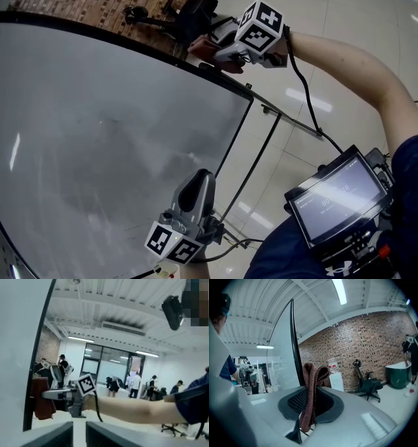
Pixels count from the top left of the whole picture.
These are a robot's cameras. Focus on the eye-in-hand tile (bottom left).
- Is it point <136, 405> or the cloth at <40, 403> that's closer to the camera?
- The cloth at <40, 403>
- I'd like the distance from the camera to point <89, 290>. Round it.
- 220cm
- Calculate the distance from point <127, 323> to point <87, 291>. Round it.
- 190cm
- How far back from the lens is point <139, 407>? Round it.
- 41cm
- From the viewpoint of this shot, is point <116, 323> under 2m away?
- No
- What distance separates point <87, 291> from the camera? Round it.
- 223cm
